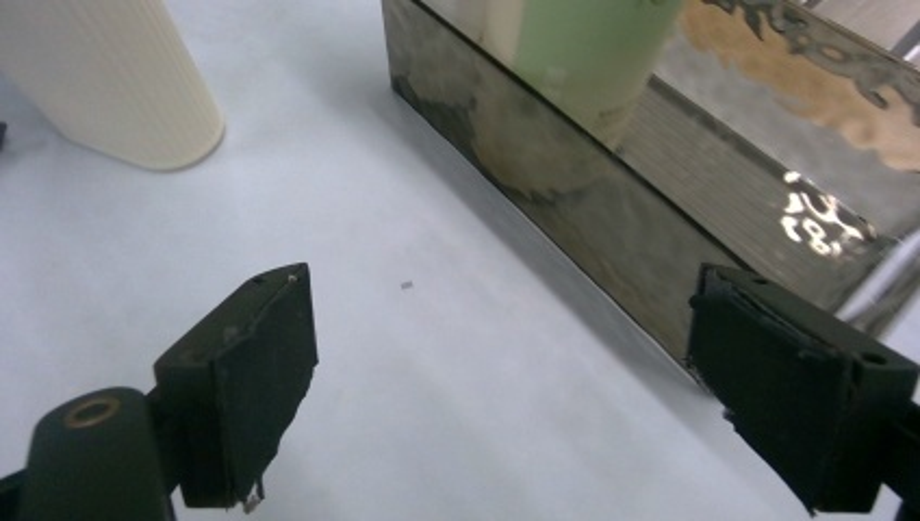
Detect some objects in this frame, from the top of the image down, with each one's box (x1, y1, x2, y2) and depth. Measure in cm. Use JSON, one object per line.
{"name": "cream ribbed cup", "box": [0, 0, 223, 169], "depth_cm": 20.8}
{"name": "green candle", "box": [484, 0, 683, 145], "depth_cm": 17.7}
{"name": "mirrored glass tray", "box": [384, 0, 920, 360], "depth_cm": 27.3}

